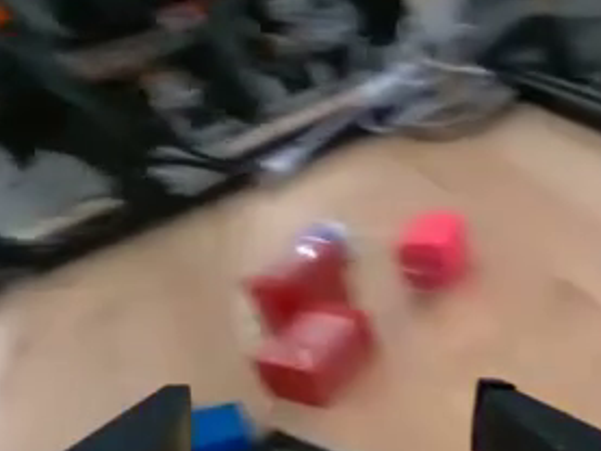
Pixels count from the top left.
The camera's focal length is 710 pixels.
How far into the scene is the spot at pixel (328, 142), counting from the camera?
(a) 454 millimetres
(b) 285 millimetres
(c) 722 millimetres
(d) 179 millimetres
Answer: (c) 722 millimetres
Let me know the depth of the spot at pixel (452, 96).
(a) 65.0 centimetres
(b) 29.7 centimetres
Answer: (a) 65.0 centimetres
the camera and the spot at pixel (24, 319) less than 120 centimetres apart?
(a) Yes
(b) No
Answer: (a) Yes
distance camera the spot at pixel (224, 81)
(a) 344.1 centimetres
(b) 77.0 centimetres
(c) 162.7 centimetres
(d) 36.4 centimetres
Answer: (d) 36.4 centimetres
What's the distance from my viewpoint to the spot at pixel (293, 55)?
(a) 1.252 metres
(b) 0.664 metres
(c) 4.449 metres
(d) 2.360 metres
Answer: (d) 2.360 metres
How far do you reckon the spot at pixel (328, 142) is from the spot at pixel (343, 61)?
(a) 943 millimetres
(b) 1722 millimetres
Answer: (b) 1722 millimetres
